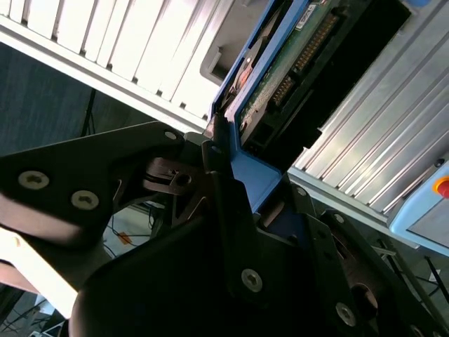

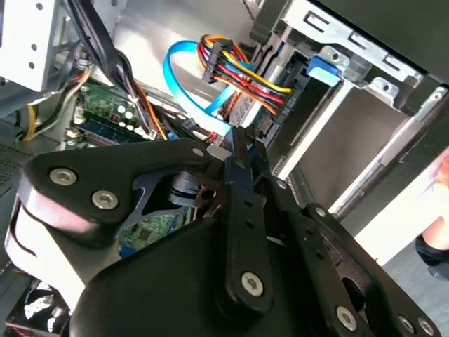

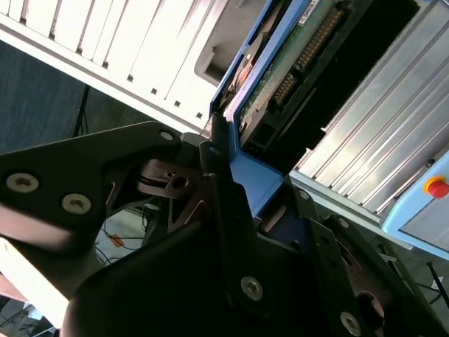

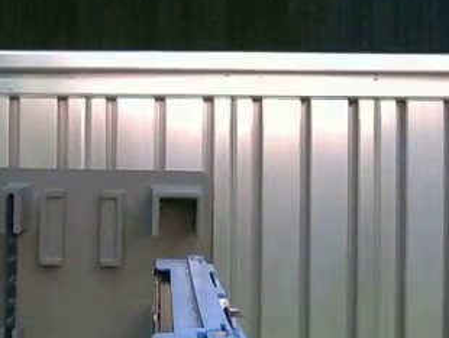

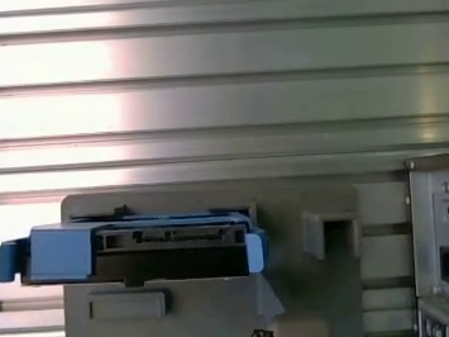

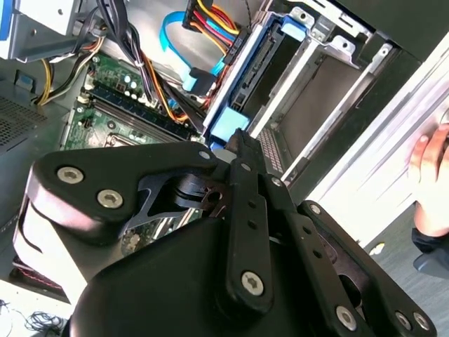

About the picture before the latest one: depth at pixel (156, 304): 35.2 centimetres.
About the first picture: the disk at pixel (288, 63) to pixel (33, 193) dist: 10.2 centimetres.
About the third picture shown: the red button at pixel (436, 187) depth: 47.7 centimetres.
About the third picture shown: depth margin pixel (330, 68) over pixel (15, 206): 4.2 centimetres.
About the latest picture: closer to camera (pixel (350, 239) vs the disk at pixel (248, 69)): Pixel (350, 239).
